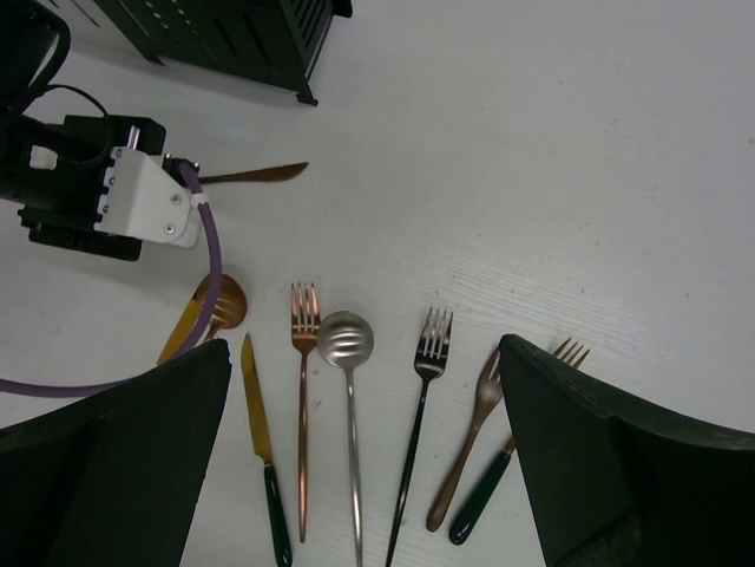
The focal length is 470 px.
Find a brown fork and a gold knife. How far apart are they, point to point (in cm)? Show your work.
Brown fork: at (304, 307), depth ≈ 41.0 cm
Gold knife: at (255, 406), depth ≈ 40.2 cm
Difference in the image plane ≈ 9.5 cm
Depth difference = 41.0 - 40.2 = 0.8 cm
Distance = √(difference in the image plane² + depth difference²) = √(9.5² + 0.8²) = 9.5 cm
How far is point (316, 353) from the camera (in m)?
0.409
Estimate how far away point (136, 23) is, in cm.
40.2
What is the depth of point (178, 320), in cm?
42.4
